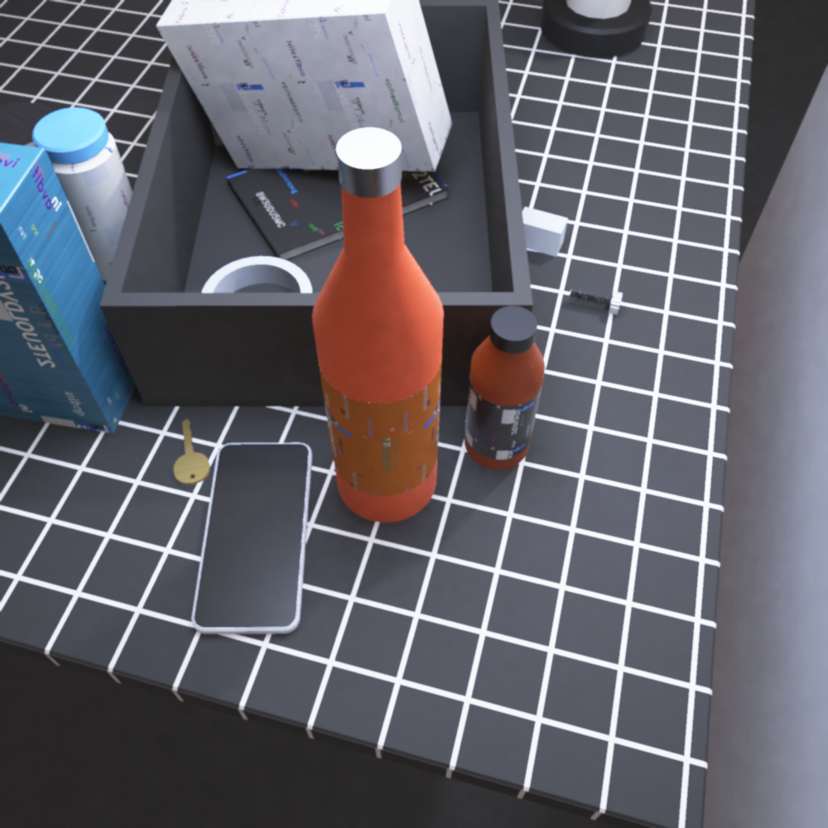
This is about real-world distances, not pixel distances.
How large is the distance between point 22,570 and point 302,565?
0.656 feet

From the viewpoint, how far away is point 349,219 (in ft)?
1.337

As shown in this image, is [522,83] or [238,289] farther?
[522,83]

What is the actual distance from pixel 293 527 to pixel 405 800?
87.3 cm

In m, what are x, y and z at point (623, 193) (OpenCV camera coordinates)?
(0.208, -0.219, 0.819)

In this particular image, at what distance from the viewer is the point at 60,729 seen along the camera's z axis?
135.5 cm

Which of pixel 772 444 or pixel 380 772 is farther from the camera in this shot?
pixel 380 772

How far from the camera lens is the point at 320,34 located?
2.134 feet

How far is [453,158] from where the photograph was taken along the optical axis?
84.5 cm

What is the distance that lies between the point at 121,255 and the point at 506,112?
13.26 inches

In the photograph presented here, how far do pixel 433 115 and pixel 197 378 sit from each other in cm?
31.3

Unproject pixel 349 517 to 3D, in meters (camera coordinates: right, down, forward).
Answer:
(-0.048, 0.076, 0.612)

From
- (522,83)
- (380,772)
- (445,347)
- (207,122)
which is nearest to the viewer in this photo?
(445,347)

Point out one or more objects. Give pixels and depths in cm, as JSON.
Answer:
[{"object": "bolt", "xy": [599, 299], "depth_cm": 72.0}, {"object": "bottle", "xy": [379, 343], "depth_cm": 45.0}]

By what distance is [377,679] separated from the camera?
543mm

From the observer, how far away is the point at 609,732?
0.524 meters

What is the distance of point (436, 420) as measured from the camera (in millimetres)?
545

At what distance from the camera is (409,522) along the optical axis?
0.609 m
